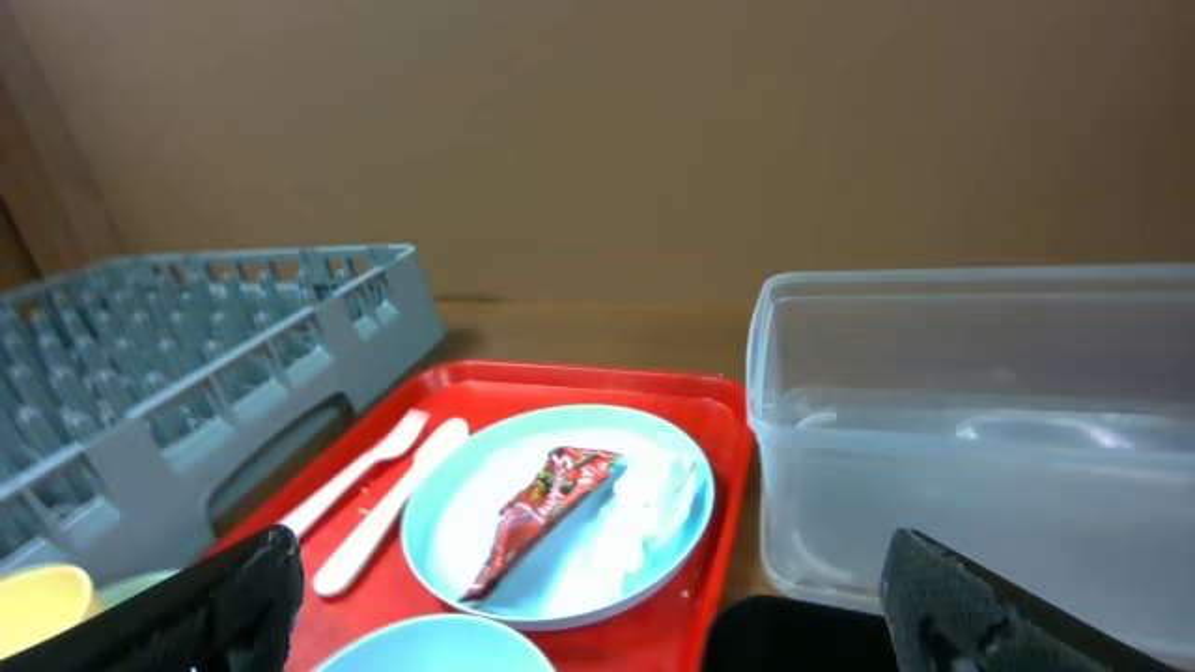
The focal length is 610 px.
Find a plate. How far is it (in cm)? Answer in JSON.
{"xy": [549, 596], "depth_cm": 31.3}
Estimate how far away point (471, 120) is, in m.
0.63
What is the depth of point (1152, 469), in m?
0.21
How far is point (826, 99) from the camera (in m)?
0.52
